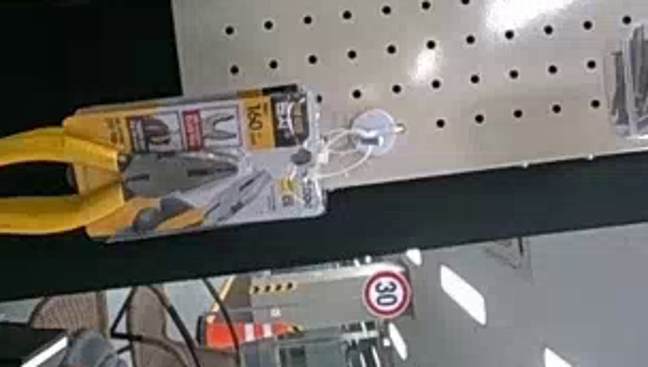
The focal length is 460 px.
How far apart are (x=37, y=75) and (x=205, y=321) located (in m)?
3.832

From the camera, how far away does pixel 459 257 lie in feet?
13.763

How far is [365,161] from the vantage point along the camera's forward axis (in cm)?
34.5

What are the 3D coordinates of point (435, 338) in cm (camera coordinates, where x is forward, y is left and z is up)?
(439.9, -101.0, -141.1)

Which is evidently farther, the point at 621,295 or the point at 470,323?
the point at 470,323

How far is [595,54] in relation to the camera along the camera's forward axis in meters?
0.349

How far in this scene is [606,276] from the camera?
2.986m

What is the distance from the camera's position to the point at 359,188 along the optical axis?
370 millimetres

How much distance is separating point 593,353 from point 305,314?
236.1cm

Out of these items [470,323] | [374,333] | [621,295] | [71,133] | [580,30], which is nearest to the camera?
[71,133]

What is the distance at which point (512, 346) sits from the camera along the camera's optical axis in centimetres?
356.3

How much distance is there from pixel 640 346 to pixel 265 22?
318.2 centimetres

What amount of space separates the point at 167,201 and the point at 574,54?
0.306m

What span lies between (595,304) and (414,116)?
321.7 cm

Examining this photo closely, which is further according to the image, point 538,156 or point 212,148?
point 538,156

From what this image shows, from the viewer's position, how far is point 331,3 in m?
0.333

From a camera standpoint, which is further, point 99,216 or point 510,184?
point 510,184

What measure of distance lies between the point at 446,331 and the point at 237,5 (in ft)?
14.243

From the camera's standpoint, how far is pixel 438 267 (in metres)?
4.457

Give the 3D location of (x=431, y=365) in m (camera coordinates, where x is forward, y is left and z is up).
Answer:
(4.409, -0.971, -1.665)

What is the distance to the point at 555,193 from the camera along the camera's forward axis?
0.382 m

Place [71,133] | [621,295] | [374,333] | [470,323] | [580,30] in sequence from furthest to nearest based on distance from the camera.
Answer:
[374,333] > [470,323] > [621,295] > [580,30] > [71,133]

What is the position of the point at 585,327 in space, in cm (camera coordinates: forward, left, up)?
(307.3, -162.8, -89.9)
